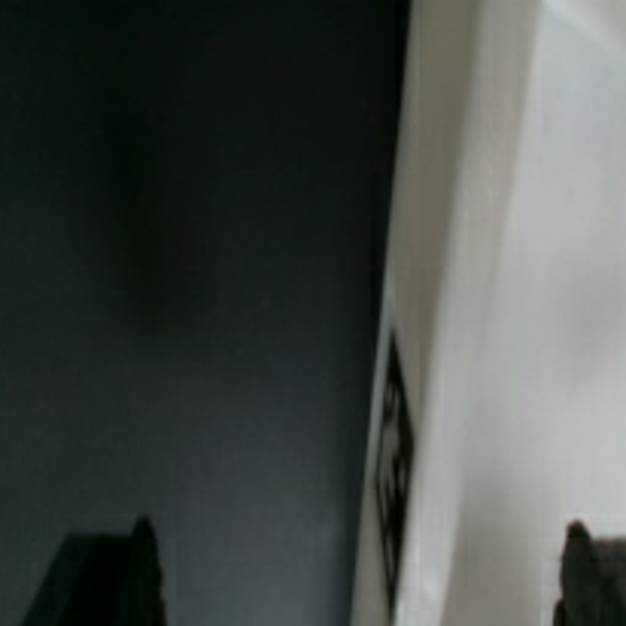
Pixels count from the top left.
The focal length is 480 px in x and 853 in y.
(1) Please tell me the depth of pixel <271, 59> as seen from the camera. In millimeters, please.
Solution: 79mm
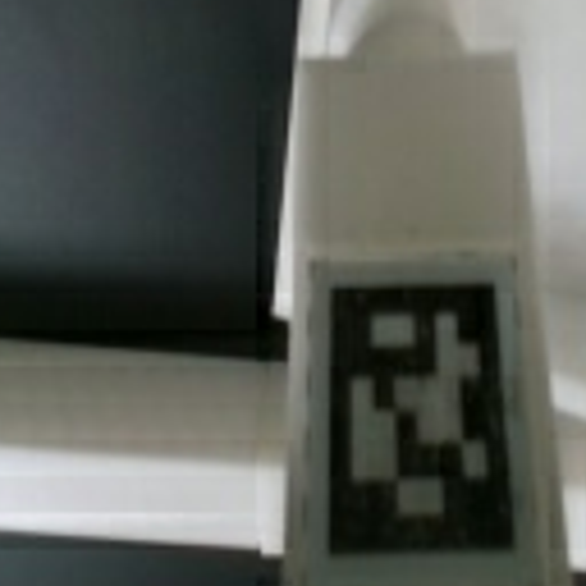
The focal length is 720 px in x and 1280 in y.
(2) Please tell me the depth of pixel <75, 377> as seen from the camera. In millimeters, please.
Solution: 242mm
